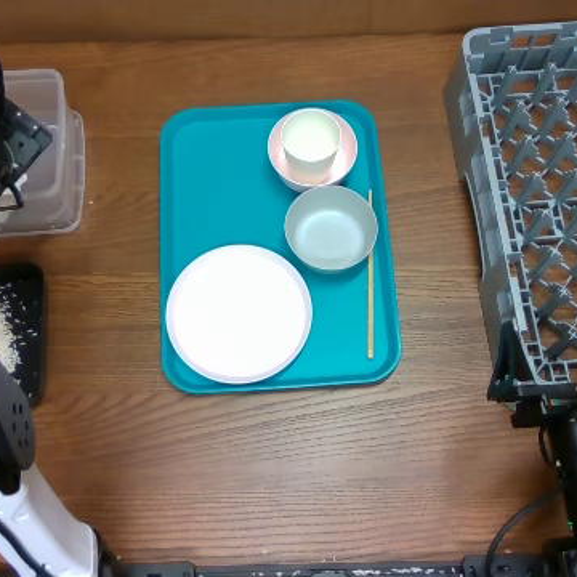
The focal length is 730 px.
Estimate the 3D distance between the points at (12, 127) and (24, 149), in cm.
2.6
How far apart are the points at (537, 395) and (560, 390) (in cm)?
2.3
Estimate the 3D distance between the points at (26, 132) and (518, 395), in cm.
58.0
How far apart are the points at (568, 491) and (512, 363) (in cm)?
12.6
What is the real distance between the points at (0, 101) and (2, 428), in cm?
44.6
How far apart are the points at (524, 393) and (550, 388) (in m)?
0.023
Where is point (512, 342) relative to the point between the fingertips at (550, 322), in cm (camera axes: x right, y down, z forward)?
-4.9, 1.7, -3.1
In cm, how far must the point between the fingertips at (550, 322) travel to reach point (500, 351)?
6.2
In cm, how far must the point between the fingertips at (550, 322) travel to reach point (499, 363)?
7.0
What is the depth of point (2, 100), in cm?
79.2
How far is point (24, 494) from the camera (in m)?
0.545
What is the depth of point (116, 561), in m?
0.718
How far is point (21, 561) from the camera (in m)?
0.604
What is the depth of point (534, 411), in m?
0.683
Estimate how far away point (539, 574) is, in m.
0.720
